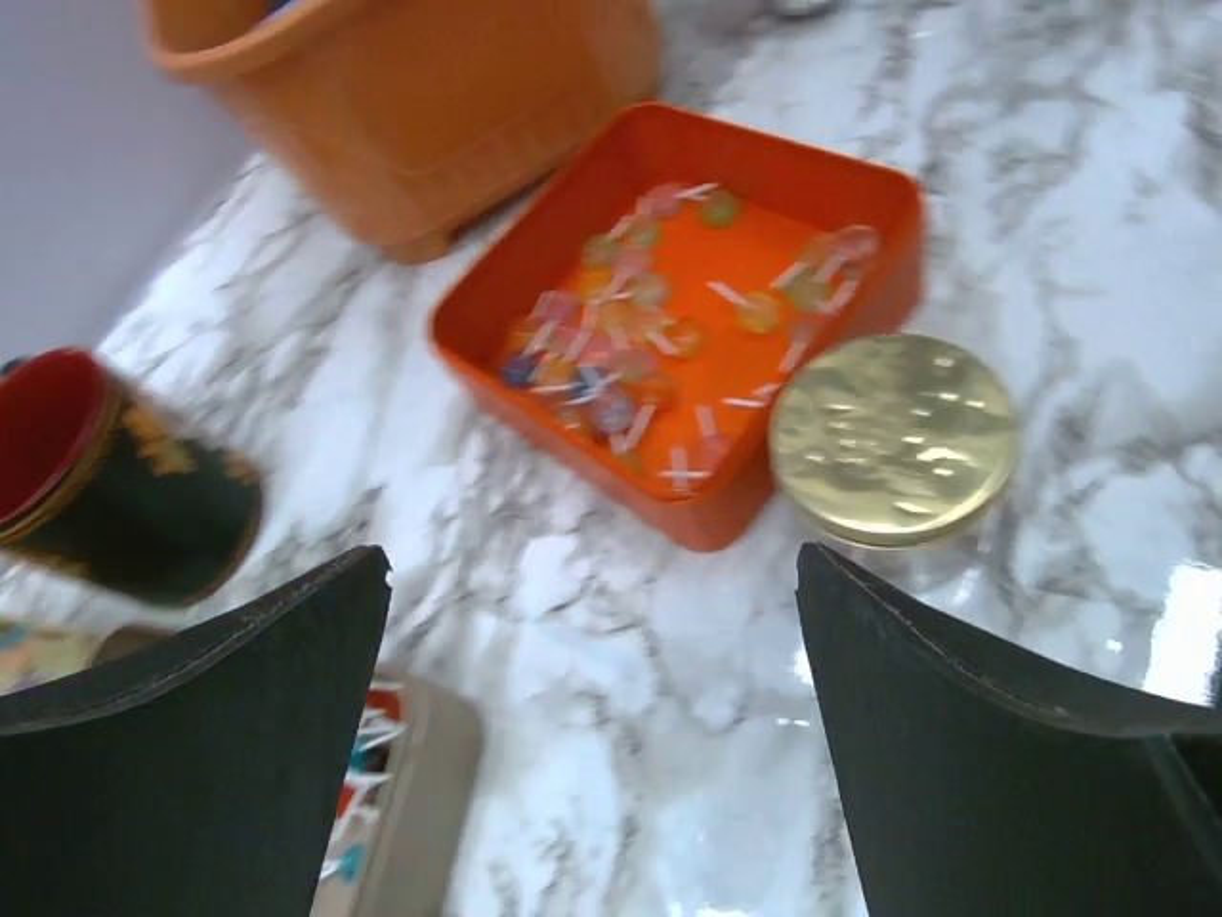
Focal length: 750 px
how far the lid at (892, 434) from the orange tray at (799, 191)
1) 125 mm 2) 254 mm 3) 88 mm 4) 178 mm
4) 178 mm
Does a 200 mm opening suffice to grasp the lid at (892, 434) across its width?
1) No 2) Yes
2) Yes
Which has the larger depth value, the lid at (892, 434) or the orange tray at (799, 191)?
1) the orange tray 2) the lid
1) the orange tray
